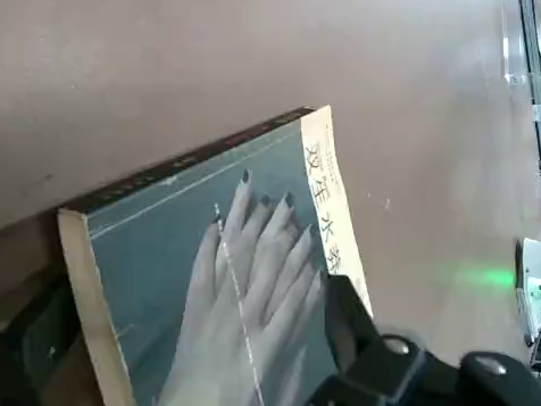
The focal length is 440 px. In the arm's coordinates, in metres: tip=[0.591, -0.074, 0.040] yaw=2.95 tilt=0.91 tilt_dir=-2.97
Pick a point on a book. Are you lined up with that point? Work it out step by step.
Book: at (226, 258)
Spot straight below the gripper: (182, 279)
Offset right in the image: about 0.029 m
Offset up in the image: about 0.005 m
Image right, in the arm's axes = (cos(yaw), sin(yaw)) = (cos(2.95), sin(2.95)) = (-0.982, 0.190)
Image up, in the arm's axes = (-sin(yaw), cos(yaw)) = (-0.190, -0.982)
Move = offset right * image right + offset up * image up = 0.029 * (-0.982, 0.190) + 0.005 * (-0.190, -0.982) = (-0.029, 0.001) m
Target = tip + move = (0.591, -0.074) + (-0.029, 0.001) = (0.562, -0.073) m
Length of the move = sqrt((-0.029)^2 + 0.001^2) = 0.029 m
Lined up (within 0.02 m)? 0.029 >= 0.02, so no
